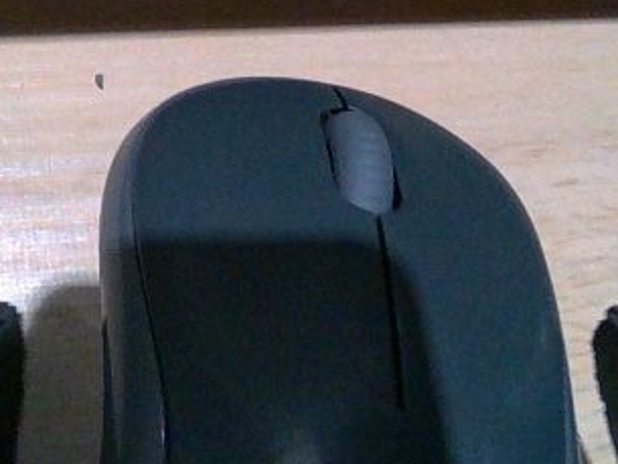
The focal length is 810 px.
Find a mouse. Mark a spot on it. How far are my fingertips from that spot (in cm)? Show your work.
Where the fingertips would meet: at (299, 340), depth ≈ 10.0 cm
Mouse: at (341, 454), depth ≈ 8.2 cm
Ahead = object depth - fingertip depth = 8.2 - 10.0 = -1.8 cm
Right of the fingertips ≈ 0.3 cm
Down from the fingertips ≈ 0.8 cm
Distance = √(ahead² + right² + down²) = √((-1.8)² + 0.3² + 0.8²) = 2.0 cm
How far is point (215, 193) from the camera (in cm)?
9.6
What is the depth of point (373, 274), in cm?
9.2
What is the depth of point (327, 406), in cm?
8.4
